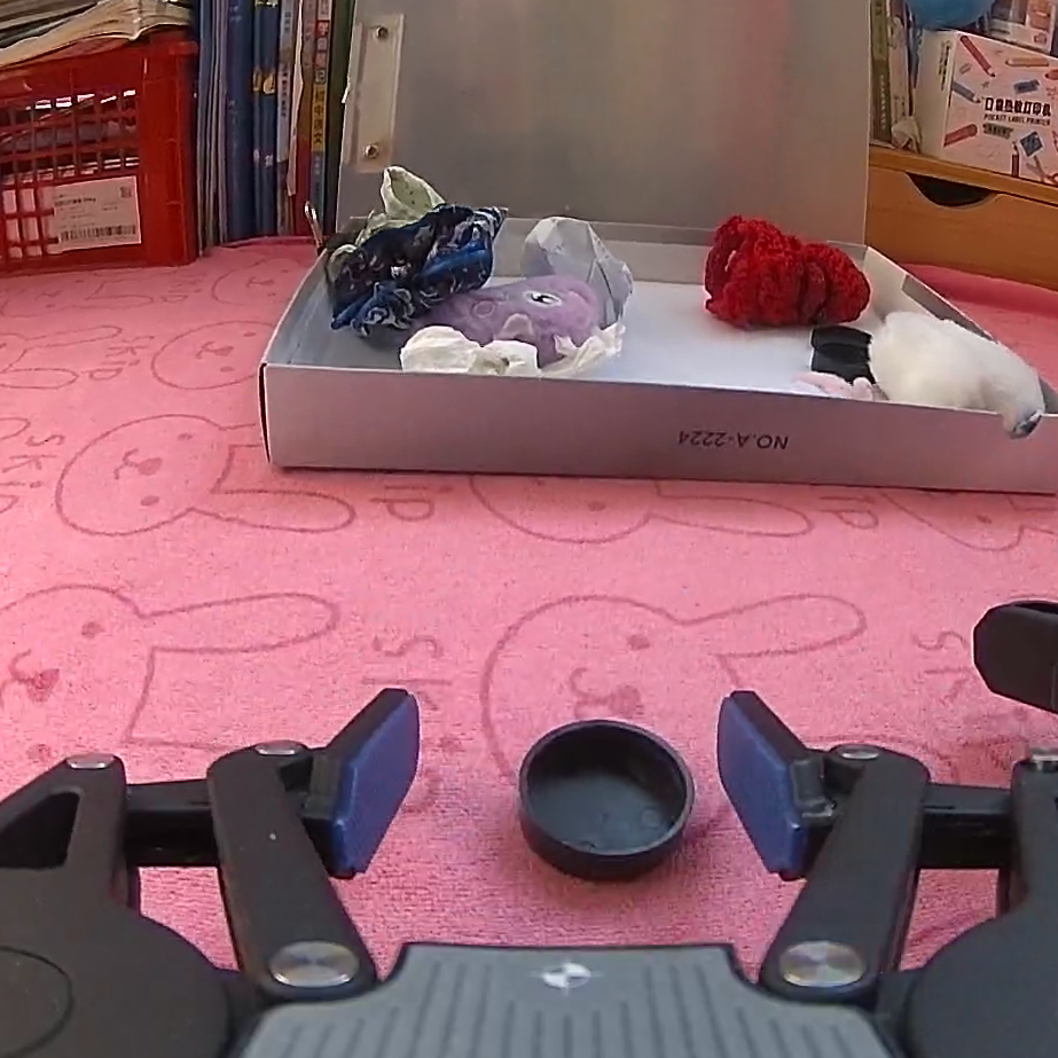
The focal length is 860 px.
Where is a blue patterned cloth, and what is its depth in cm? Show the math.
Pixel: (401, 267)
Edges: (402, 225), (433, 307)
Size in pixels = sqrt((433 - 402)^2 + (307 - 225)^2) = 88 px
Real size: about 3.1 cm
Distance = focal length * real size / size in pixels = 860 * 3.1 / 88 = 30.3 cm
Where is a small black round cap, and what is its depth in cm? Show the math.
Pixel: (605, 794)
Edges: (519, 800), (694, 800)
Size in pixels = 694 - 519 = 175 px
Real size: about 3.3 cm
Distance = focal length * real size / size in pixels = 860 * 3.3 / 175 = 16.2 cm
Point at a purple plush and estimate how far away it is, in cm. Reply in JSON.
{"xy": [542, 308], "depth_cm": 31.3}
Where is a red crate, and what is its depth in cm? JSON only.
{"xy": [57, 164], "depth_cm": 42.6}
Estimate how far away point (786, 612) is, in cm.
22.6
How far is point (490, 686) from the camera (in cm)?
19.3
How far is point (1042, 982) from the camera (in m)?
0.05
